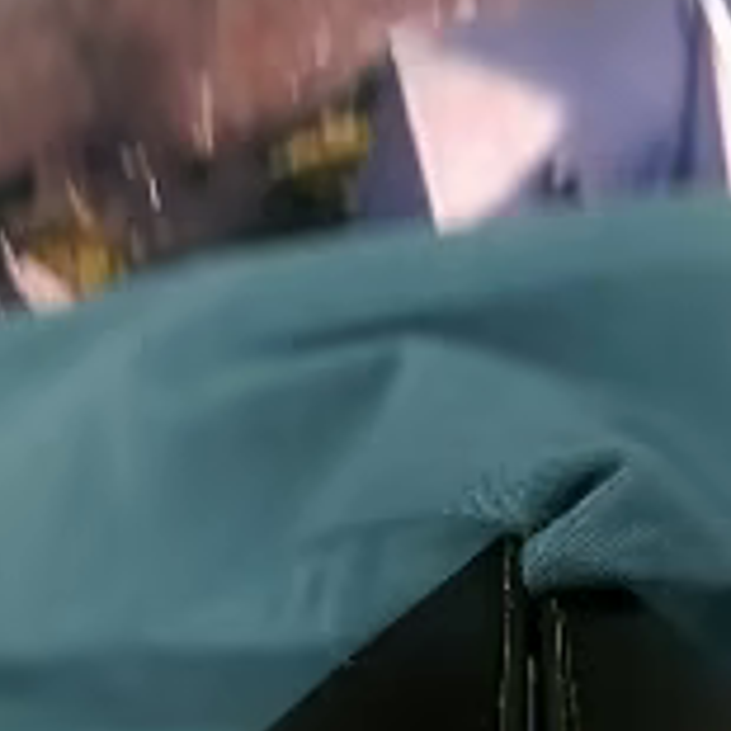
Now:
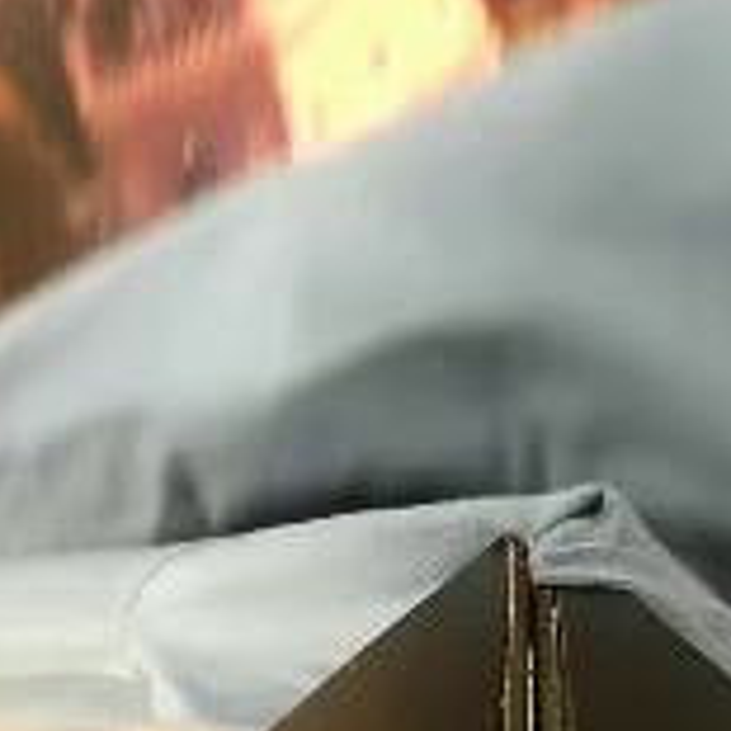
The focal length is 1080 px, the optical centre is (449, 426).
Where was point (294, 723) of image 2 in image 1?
on the gripper
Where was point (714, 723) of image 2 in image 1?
on the gripper
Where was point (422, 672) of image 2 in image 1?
on the gripper
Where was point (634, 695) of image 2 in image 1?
on the gripper
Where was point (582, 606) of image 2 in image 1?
on the gripper
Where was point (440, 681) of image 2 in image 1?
on the gripper
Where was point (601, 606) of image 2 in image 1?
on the gripper
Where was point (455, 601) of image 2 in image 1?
on the gripper
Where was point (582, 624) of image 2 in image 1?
on the gripper
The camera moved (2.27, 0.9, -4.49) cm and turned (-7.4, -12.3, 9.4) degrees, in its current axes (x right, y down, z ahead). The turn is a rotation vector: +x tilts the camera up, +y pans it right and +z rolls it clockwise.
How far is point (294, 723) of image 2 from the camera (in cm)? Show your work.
Match in image 1: it moves with the camera, so can't triangulate
Depth by eye: about 11.0 cm
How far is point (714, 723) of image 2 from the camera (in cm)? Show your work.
Match in image 1: it moves with the camera, so can't triangulate
Depth by eye: about 11.0 cm
